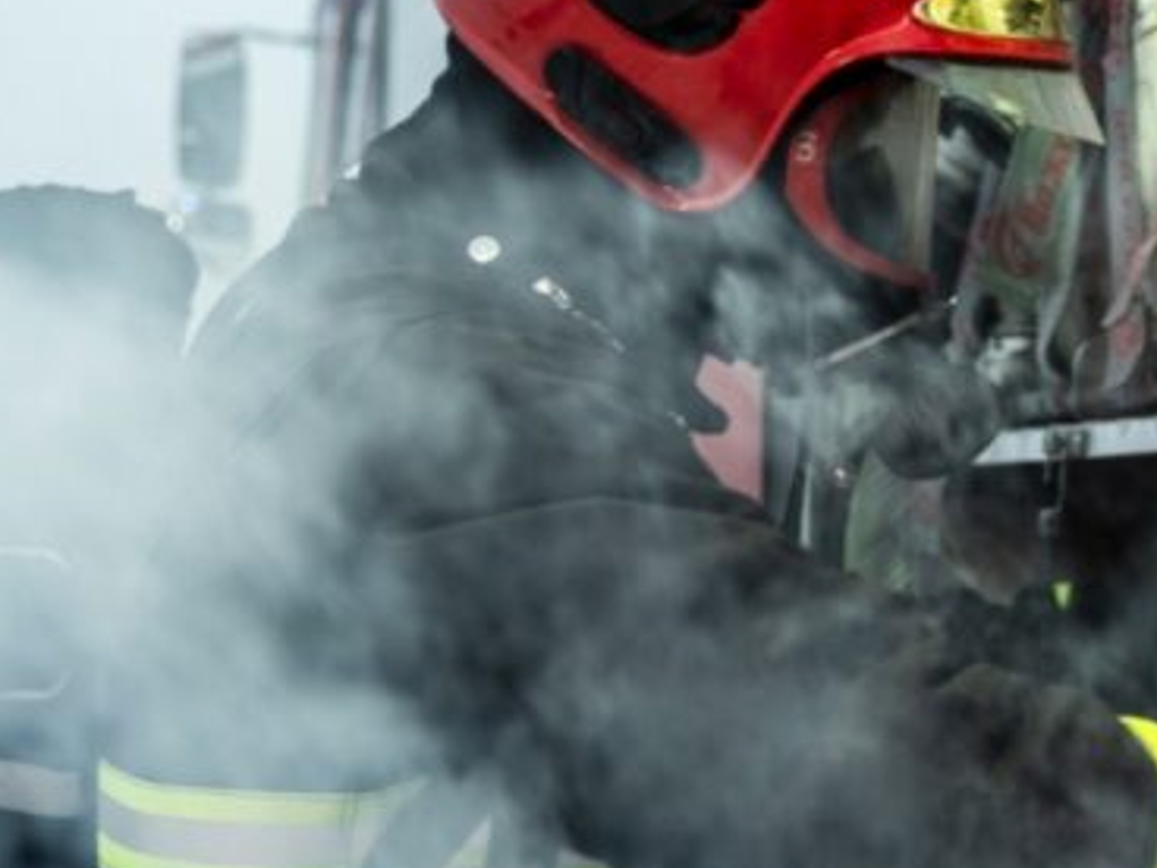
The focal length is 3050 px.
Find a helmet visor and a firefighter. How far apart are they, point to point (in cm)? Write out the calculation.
Helmet visor: pixel (1013, 95), depth ≈ 172.9 cm
Firefighter: pixel (627, 621), depth ≈ 138.6 cm
Difference in the image plane ≈ 32.7 cm
Depth difference = 172.9 - 138.6 = 34.3 cm
Total distance = √(difference in the image plane² + depth difference²) = √(32.7² + 34.3²) = 47.4 cm
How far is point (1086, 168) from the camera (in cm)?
206.7
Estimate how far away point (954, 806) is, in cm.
137.3
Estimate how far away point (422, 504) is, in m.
1.408
